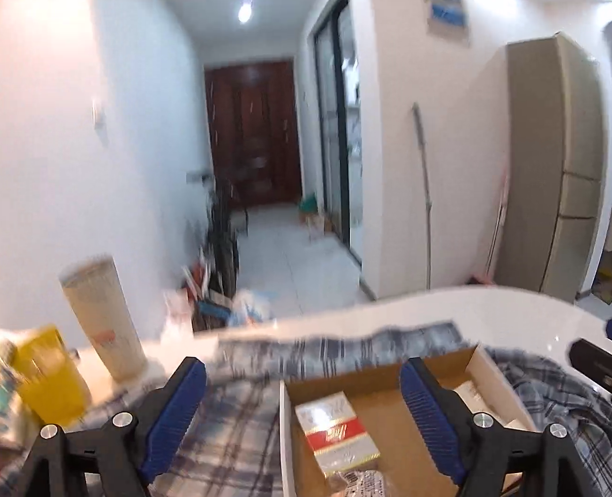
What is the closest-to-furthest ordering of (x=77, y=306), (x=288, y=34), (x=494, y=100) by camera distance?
(x=77, y=306), (x=494, y=100), (x=288, y=34)

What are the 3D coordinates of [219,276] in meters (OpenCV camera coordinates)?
(-0.563, 0.175, 1.816)

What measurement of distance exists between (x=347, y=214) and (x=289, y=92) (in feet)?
7.11

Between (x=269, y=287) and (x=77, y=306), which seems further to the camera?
(x=269, y=287)

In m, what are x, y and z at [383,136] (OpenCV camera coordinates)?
(0.384, -0.570, 1.344)

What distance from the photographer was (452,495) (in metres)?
0.16

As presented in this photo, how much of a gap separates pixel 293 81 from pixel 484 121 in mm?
2912

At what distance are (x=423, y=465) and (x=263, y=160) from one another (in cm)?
400.4

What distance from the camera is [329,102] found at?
2482 mm

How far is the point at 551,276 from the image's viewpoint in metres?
1.25

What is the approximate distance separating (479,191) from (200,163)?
2.78 meters

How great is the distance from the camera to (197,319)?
1.32 meters

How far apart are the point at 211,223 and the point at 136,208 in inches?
54.85

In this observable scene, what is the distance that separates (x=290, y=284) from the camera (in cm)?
211.5

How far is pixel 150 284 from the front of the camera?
135.6 cm

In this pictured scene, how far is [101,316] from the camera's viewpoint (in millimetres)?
285

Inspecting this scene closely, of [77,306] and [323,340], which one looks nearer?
[77,306]

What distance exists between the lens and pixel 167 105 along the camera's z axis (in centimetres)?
183.9

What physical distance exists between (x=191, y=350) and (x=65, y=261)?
0.66 meters

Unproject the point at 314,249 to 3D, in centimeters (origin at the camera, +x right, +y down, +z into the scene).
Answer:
(8.0, 0.6, 267.9)

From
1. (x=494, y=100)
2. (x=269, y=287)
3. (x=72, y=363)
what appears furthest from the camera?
(x=269, y=287)

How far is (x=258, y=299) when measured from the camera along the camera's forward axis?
1.60 m

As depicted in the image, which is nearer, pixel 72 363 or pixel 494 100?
pixel 72 363
